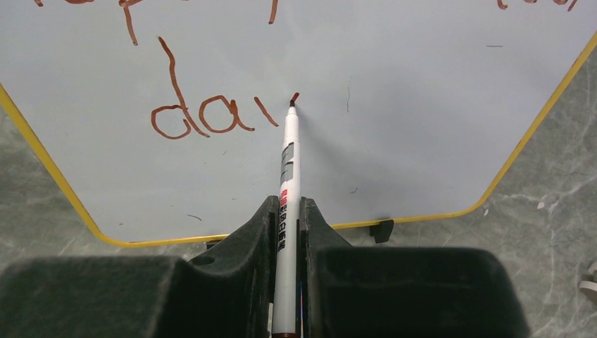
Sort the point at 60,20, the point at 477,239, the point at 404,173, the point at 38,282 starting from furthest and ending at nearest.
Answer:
the point at 477,239, the point at 404,173, the point at 60,20, the point at 38,282

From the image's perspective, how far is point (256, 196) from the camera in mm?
242

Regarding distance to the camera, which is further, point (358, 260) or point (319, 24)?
point (319, 24)

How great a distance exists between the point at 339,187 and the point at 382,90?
8.9 cm

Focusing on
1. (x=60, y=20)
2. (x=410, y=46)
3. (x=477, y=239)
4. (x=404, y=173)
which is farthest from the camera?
(x=477, y=239)

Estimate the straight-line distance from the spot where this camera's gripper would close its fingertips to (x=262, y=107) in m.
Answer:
0.07

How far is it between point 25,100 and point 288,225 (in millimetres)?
160

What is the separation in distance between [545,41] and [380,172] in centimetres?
13.2

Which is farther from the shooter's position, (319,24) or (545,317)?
(545,317)

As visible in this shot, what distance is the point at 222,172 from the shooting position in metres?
0.22

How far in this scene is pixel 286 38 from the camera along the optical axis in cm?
16.1

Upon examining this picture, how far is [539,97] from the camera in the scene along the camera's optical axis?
0.701 ft

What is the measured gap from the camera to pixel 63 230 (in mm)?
273

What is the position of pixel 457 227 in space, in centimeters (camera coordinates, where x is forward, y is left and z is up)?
(33.8, -17.1, -6.7)

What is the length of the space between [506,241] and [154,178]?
369 mm

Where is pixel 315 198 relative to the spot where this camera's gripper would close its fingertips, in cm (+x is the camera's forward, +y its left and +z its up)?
(10.5, -1.5, -0.7)

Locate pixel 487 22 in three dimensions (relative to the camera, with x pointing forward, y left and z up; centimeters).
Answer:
(17.0, -10.3, 8.2)

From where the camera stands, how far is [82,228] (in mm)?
276

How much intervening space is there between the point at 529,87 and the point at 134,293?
0.25m

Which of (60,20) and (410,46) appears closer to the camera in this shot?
(60,20)

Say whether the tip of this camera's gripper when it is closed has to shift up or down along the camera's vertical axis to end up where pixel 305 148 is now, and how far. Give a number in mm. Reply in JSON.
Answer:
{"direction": "up", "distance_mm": 32}

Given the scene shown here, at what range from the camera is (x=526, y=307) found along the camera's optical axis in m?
0.34

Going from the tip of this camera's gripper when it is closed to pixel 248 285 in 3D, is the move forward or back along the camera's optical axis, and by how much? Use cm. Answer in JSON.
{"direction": "back", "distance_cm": 8.3}

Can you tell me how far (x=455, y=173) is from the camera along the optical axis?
0.26 m

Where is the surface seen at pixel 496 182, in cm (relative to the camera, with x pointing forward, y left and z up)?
(27.6, -17.5, -1.4)

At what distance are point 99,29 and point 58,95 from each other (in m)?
0.05

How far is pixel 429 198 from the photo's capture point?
0.28m
